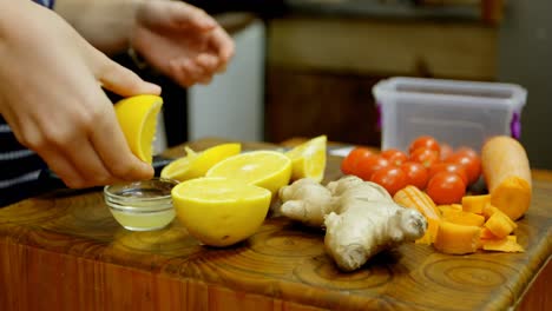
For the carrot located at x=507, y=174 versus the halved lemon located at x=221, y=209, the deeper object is the carrot.
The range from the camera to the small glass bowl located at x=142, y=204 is 36.0 inches.
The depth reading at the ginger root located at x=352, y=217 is 33.5 inches.
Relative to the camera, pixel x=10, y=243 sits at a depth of 36.7 inches.
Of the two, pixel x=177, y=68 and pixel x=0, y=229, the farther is pixel x=177, y=68.
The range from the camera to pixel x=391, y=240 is 33.4 inches.
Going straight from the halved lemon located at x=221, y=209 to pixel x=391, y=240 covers 4.8 inches.
